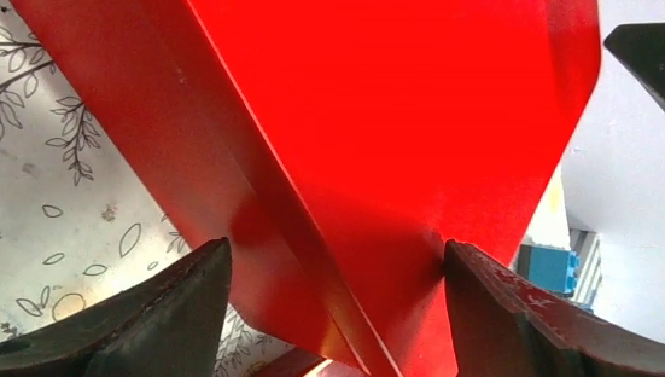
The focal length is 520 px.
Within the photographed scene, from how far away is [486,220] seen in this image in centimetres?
16.4

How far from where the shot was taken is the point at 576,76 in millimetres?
217

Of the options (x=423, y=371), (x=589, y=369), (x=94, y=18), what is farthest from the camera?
(x=423, y=371)

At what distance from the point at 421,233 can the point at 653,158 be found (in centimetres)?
46.7

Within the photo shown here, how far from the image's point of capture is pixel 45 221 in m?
0.137

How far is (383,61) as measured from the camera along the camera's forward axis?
121mm

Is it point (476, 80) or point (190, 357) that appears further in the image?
point (476, 80)

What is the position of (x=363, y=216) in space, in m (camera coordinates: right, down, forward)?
(0.007, 0.006, 0.119)

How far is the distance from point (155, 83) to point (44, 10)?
0.111ft

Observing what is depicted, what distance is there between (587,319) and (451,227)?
6.3 cm

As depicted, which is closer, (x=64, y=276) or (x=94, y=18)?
(x=94, y=18)

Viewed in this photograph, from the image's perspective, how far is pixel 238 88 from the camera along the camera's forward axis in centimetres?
9.3

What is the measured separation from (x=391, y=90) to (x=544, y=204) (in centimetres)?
35.9

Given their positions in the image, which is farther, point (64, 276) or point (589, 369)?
point (64, 276)

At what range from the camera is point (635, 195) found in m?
0.537

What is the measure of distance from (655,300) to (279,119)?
0.675m

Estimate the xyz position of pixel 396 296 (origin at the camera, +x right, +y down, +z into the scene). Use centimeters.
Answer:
(1.6, 2.7, 13.0)

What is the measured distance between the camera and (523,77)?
0.179m

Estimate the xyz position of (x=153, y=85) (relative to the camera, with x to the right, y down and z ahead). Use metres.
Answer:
(-0.038, -0.022, 0.111)

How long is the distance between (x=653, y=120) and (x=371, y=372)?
0.458 metres

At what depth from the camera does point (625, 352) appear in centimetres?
6.8

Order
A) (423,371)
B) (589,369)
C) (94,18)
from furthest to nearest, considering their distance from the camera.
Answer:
(423,371), (94,18), (589,369)

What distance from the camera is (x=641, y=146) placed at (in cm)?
49.6
